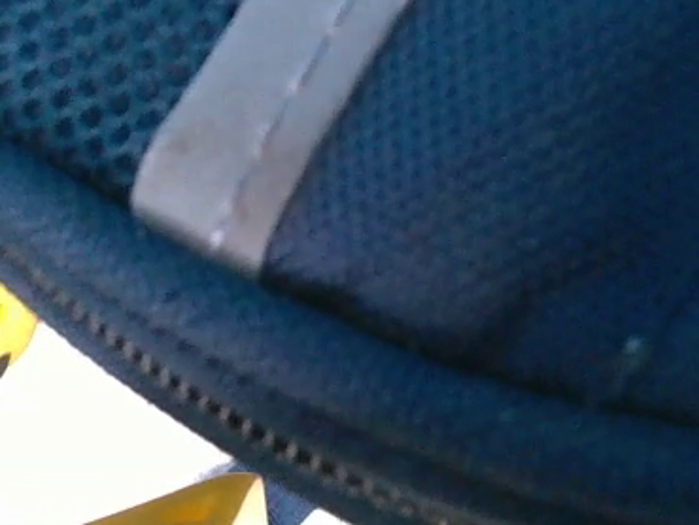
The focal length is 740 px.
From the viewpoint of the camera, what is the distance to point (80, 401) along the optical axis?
0.24 m

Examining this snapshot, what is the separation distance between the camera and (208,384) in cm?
6.0

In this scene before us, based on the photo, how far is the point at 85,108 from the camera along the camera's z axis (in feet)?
0.21

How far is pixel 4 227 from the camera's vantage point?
0.06 meters

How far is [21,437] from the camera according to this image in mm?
263

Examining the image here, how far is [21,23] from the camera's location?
2.54 inches

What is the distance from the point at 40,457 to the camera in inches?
10.13

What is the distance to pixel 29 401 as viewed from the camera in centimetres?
26.0
